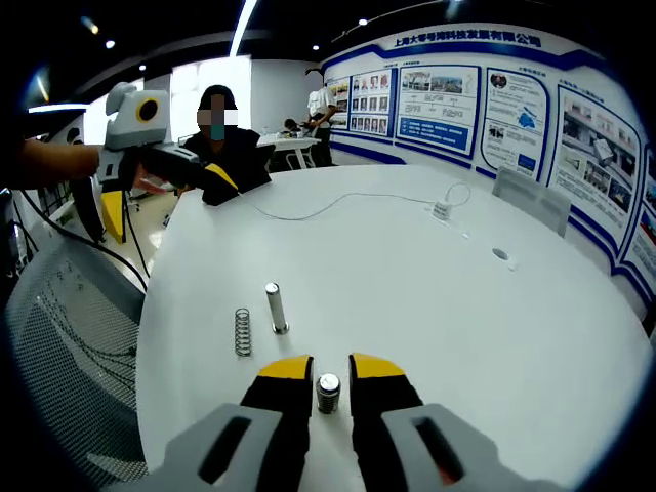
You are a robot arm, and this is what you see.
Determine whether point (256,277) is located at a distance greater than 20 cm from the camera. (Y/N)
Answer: Y
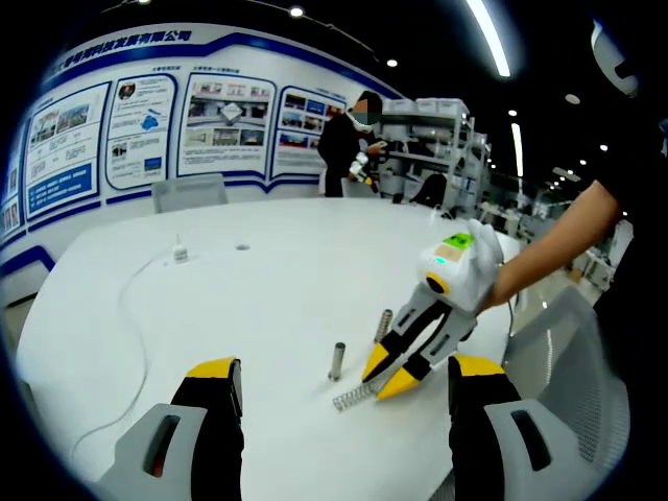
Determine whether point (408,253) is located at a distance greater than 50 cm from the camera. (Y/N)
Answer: Y
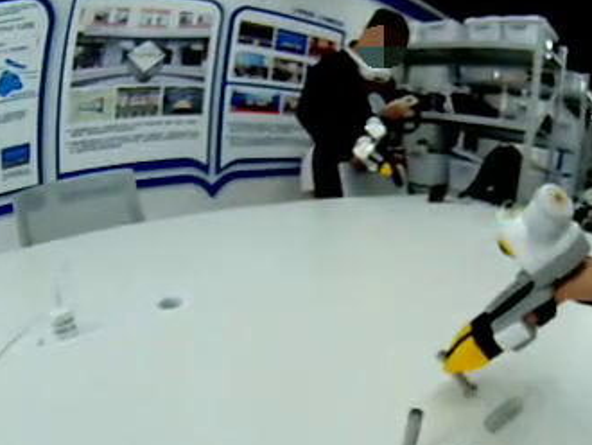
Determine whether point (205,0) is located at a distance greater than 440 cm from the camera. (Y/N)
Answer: N
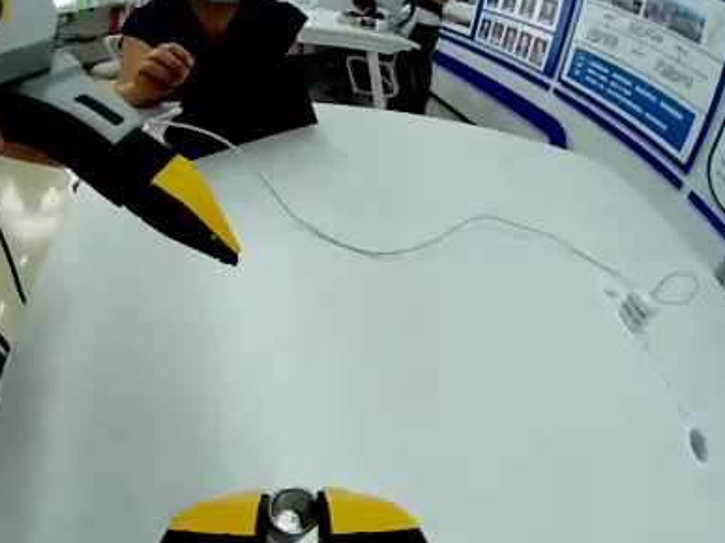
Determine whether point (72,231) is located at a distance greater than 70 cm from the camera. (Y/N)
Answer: N
